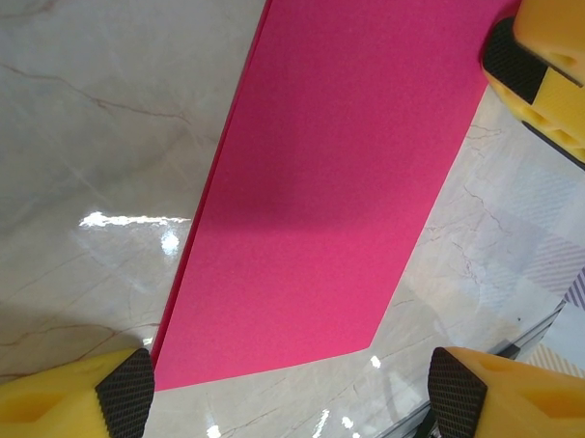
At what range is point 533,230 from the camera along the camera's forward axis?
27.0 centimetres

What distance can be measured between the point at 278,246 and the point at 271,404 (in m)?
0.078

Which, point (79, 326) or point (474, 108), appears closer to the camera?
point (79, 326)

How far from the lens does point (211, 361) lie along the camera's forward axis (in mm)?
106

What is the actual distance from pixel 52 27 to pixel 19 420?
2.62 inches

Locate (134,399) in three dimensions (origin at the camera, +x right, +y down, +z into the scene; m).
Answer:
(-0.036, 0.041, 0.084)

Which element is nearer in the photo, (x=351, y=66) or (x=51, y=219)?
(x=51, y=219)

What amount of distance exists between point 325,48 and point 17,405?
0.094 m

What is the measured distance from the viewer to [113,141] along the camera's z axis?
0.064 metres

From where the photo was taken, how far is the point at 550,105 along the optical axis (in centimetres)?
12.1

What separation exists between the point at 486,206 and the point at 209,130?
161 millimetres

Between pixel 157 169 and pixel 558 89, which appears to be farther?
pixel 558 89

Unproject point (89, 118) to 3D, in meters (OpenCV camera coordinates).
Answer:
(-0.033, -0.016, 0.061)

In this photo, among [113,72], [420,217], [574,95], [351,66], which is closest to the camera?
[113,72]

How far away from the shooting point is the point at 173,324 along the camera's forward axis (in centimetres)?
9.3

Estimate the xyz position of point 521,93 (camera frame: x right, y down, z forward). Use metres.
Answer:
(0.073, -0.040, 0.122)

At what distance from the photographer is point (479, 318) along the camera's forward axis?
0.964 feet

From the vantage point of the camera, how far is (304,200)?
0.102 m

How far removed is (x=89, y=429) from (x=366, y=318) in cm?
11.5

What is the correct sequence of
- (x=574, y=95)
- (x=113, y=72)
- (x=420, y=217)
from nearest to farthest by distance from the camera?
(x=113, y=72) → (x=574, y=95) → (x=420, y=217)

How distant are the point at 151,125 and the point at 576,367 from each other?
75.0 cm

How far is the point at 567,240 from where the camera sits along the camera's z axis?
36.8cm

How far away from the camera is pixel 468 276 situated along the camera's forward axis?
0.225 metres
